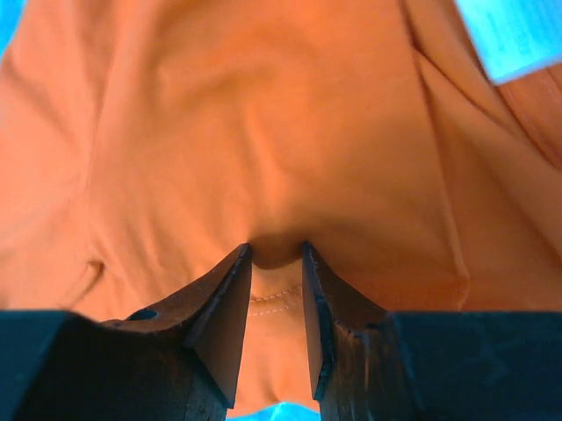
Ignoring sideways offset, the orange cloth at x=263, y=132 is ahead of the fingertips along the gripper's axis by two centimetres.
